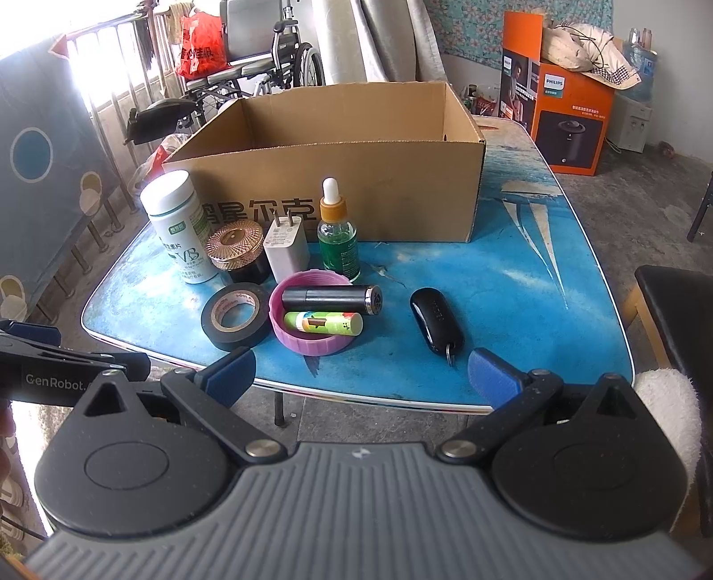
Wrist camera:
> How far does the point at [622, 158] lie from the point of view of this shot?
1563 mm
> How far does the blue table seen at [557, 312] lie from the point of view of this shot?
276 mm
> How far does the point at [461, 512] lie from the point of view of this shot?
41 mm
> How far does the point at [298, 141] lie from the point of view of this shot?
504 mm
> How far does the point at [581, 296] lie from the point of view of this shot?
285 mm
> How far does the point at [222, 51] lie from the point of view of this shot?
1239 mm
